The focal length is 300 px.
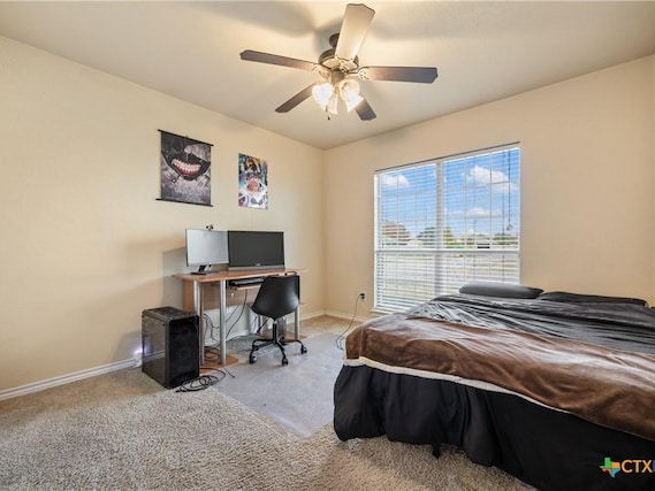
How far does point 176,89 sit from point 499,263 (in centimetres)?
374

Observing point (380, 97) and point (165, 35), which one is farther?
point (380, 97)

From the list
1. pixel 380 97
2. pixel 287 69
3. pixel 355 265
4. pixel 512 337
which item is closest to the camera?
pixel 512 337

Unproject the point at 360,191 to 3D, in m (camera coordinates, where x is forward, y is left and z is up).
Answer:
(4.36, -0.49, 0.79)

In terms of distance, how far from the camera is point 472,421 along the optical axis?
137 centimetres

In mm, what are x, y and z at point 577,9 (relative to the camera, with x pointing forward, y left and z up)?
(1933, -1621, 1531)

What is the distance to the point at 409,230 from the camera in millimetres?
3934

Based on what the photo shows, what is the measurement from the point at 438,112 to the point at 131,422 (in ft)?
12.9

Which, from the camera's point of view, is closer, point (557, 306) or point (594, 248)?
point (557, 306)

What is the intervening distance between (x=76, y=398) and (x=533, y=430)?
2.90 meters

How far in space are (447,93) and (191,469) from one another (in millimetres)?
3574

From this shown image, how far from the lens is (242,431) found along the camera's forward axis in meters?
1.83

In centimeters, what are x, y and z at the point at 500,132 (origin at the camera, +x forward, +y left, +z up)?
(316, -183, 119)

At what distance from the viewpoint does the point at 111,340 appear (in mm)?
2706

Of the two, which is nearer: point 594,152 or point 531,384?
point 531,384

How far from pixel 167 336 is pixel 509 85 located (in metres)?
3.79

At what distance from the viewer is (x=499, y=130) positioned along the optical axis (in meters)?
3.16

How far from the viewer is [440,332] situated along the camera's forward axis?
1.63m

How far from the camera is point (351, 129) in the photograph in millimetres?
3949

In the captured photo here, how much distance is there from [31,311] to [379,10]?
3.32 meters

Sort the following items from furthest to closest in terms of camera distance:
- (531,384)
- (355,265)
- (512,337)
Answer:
(355,265) → (512,337) → (531,384)

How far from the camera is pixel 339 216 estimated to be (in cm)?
464

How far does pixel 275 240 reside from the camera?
384cm
